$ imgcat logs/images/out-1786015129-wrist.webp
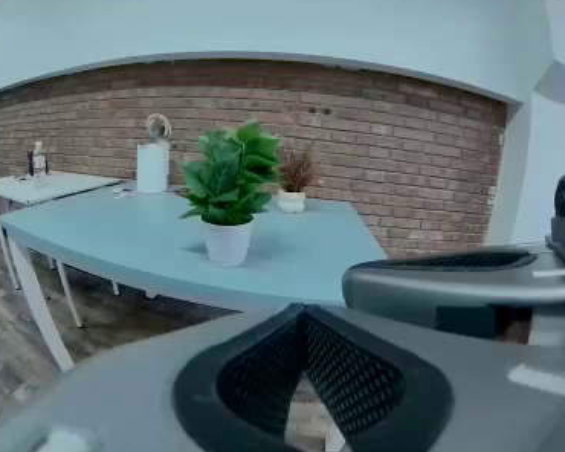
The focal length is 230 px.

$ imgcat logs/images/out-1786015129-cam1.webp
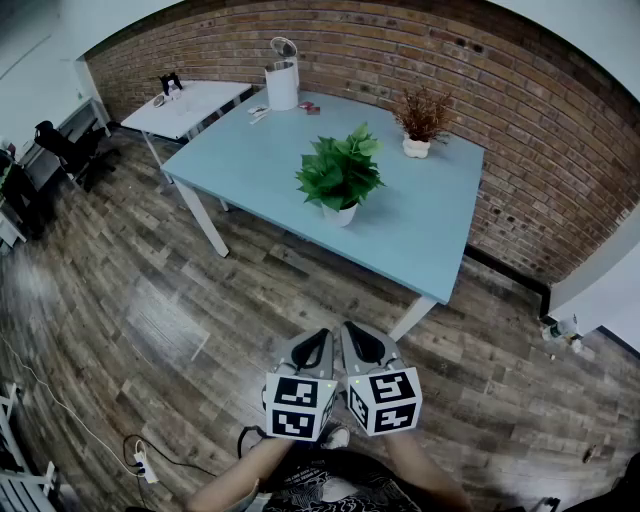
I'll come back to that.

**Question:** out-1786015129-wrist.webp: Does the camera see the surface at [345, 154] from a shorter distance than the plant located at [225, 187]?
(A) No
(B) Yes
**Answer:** A

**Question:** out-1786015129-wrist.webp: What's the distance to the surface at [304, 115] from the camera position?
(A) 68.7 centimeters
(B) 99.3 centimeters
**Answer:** B

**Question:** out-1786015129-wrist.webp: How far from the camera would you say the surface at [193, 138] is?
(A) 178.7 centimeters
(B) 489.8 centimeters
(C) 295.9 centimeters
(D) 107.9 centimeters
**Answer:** D

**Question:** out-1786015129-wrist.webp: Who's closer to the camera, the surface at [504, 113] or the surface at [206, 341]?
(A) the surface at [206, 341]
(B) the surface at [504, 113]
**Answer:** A

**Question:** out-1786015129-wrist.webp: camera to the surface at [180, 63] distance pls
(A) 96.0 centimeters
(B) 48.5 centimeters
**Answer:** A

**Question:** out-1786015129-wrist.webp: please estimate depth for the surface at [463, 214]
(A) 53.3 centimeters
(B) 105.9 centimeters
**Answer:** B

